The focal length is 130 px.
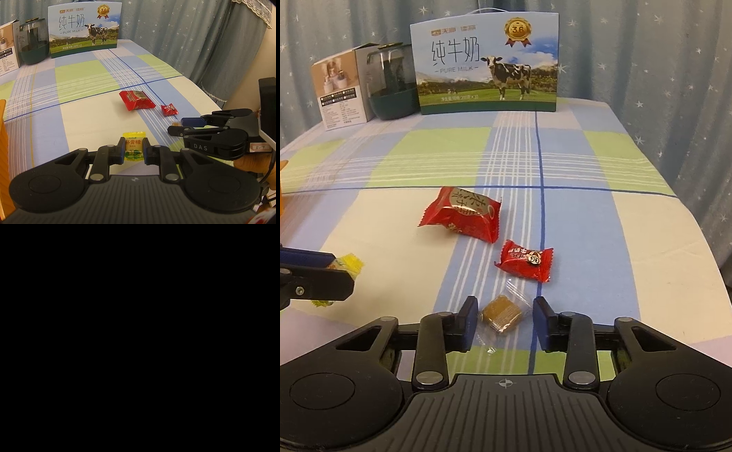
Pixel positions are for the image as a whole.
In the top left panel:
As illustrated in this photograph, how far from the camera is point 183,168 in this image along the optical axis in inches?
3.15

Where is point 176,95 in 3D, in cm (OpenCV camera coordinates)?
(11.2, -3.6, 33.0)

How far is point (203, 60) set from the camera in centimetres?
112.9

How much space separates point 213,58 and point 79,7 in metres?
1.242

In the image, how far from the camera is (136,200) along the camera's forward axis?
0.045 meters

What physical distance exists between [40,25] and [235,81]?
1.464m

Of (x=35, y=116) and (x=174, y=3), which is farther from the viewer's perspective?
(x=174, y=3)

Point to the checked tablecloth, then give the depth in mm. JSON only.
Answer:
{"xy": [83, 81], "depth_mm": 306}

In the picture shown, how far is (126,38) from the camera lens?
26.35 inches

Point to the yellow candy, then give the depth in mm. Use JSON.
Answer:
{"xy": [134, 148], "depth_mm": 142}

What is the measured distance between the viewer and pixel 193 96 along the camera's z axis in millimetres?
343

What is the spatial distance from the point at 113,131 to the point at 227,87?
49.67 inches

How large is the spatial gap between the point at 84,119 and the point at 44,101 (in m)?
0.112

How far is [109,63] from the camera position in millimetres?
395

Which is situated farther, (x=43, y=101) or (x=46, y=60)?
(x=46, y=60)

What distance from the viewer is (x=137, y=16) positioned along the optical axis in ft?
2.025

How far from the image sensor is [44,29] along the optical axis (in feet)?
0.977

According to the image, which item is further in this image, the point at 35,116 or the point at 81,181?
the point at 35,116

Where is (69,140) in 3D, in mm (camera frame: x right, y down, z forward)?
(-111, 52, 194)
